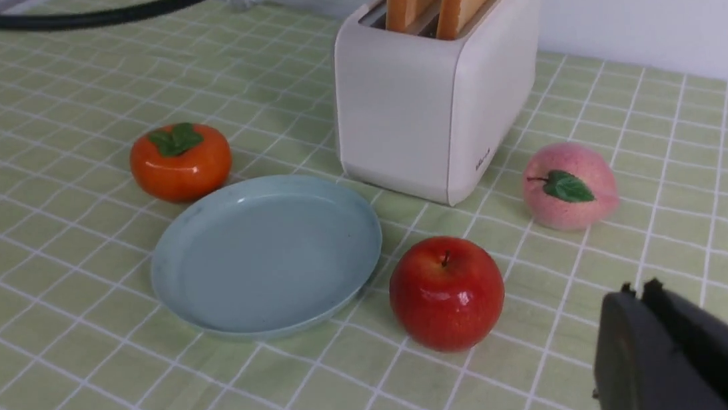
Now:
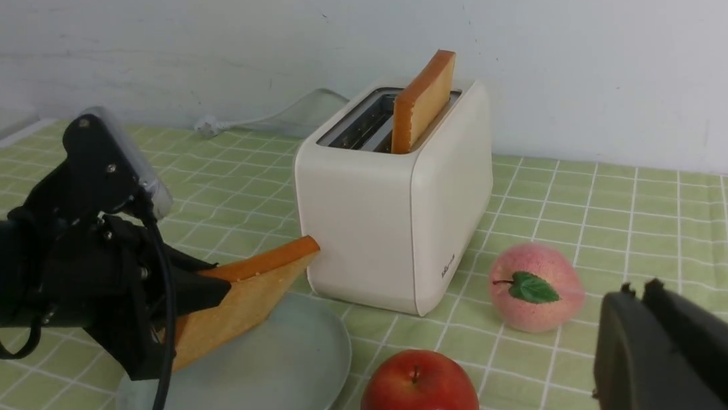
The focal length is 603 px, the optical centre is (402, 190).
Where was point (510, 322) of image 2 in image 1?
[540, 218]
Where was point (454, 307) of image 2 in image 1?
[484, 200]
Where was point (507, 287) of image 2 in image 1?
[541, 184]
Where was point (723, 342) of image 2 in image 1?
on the gripper
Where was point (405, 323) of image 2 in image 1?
[434, 211]
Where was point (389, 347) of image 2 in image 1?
[418, 232]
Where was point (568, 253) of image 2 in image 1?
[606, 155]
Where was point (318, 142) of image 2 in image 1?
[359, 21]
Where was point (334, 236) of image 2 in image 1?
[371, 119]
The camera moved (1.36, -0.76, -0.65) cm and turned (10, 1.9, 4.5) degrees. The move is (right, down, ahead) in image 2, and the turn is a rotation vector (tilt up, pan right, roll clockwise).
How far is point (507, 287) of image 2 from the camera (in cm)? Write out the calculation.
In image 1: (541, 184)
Lens distortion: small
Corrected for the turn = (541, 184) rotated by (-10, -1.9, -4.5) degrees = (525, 279)
Disparity in x = 525 - 507 = 18 px
Pixels from centre = 525 - 402 = 123 px
Depth = (focal length * move right - pixels from centre * move ahead) / disparity = (603 * 1.36 - 123 * (-0.65)) / 18 = (820.08 - (-79.95)) / 18 = 900.03 / 18 = 50.0 cm
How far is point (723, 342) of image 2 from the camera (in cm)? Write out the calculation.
In image 1: it moves with the camera, so can't triangulate
Depth: about 8.8 cm
